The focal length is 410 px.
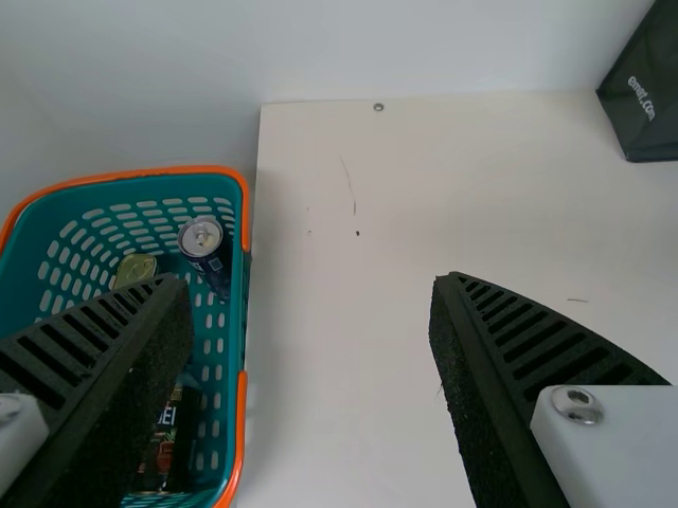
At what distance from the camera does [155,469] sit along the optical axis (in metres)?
0.458

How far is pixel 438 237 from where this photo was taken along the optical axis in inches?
19.38

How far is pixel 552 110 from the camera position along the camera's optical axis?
1.875ft

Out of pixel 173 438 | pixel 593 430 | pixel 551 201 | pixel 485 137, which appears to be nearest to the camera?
pixel 593 430

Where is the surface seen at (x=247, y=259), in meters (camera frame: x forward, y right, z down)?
(0.455, -0.101, 0.014)

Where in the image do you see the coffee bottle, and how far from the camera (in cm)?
(171,443), 46.9 cm

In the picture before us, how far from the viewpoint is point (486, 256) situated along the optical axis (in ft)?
1.572

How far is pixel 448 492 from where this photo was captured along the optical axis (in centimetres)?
37.6

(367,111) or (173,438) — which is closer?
(173,438)

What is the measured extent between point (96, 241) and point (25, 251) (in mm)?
104

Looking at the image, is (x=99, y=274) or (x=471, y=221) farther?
(x=99, y=274)

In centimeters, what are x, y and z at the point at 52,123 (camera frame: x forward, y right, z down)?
(60.5, -42.4, -18.4)

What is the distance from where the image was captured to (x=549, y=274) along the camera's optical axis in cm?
46.6

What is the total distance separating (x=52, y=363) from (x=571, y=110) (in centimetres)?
65.7

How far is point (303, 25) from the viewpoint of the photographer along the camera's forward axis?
1.620ft

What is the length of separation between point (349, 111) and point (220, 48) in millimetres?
186

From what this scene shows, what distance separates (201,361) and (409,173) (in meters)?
0.384

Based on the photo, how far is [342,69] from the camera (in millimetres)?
551
